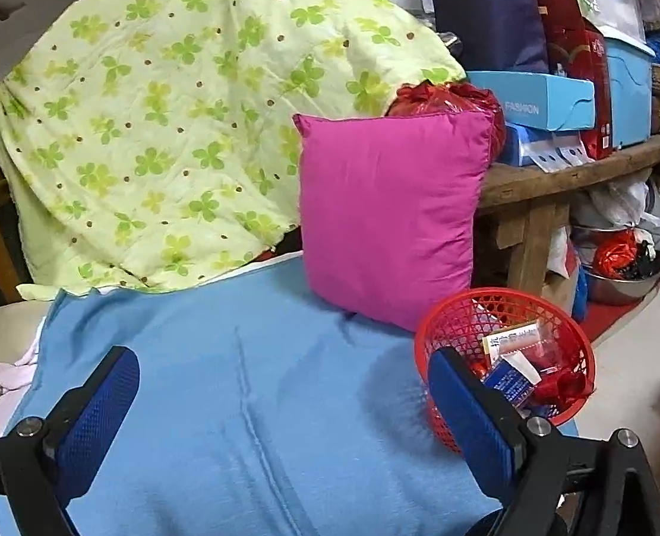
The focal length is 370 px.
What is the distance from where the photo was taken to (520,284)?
72.0 cm

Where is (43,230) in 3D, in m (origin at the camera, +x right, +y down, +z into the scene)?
(-0.953, -0.114, 0.939)

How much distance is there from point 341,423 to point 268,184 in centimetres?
77.2

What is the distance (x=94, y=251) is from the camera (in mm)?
942

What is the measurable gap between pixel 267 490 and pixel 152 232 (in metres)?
0.847

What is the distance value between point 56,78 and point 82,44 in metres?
0.143

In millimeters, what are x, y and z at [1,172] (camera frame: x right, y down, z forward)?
(-1111, -317, 834)

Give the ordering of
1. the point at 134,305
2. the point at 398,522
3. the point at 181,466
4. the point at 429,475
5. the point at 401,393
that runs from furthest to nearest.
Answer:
the point at 134,305 → the point at 401,393 → the point at 181,466 → the point at 429,475 → the point at 398,522

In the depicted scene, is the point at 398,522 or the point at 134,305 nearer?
the point at 398,522

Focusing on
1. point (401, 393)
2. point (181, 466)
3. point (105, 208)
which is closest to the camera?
point (181, 466)

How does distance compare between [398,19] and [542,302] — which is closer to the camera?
[542,302]

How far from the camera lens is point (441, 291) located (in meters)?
0.537

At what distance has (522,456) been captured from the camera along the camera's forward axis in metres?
0.070

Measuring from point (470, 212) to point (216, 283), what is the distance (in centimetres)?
67.5

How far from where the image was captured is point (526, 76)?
1.839 ft

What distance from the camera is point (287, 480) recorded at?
40.6cm

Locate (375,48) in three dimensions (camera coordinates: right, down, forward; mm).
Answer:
(113, -467, 678)

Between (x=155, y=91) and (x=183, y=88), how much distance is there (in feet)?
0.296

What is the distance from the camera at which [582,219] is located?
1091 mm

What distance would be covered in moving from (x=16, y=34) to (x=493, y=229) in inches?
176.26

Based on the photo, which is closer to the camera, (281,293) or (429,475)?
(429,475)

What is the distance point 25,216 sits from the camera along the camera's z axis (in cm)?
89.4

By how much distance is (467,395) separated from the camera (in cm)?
9.4
